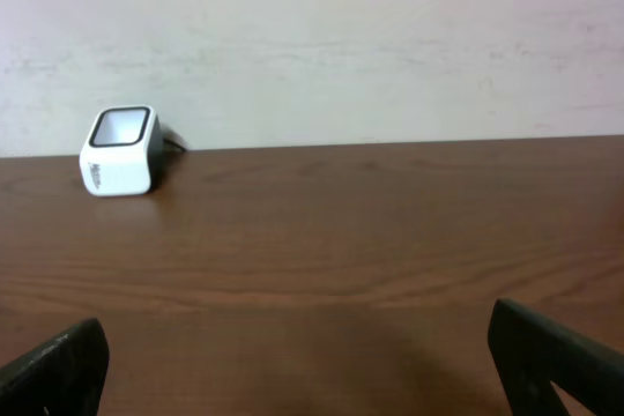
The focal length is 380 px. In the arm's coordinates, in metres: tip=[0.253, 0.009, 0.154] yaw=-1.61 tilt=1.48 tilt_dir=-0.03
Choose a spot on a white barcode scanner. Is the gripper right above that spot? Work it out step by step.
White barcode scanner: pixel (120, 161)
Where the gripper would land: below the picture
Offset right in the picture ≈ -0.219 m
Offset up in the picture ≈ 0.370 m
Picture right, in the arm's axes = (cos(yaw), sin(yaw)) = (cos(-1.61), sin(-1.61)) = (-0.039, -0.999)
Picture up, in the arm's axes = (-sin(yaw), cos(yaw)) = (0.999, -0.039)
Move = offset right * picture right + offset up * picture up = -0.219 * (-0.039, -0.999) + 0.370 * (0.999, -0.039) = (0.378, 0.204) m
Target = tip + move = (0.253, 0.009) + (0.378, 0.204) = (0.631, 0.213) m
Length of the move = sqrt(0.378^2 + 0.204^2) = 0.430 m
Lined up (within 0.02 m)? 0.430 >= 0.02, so no
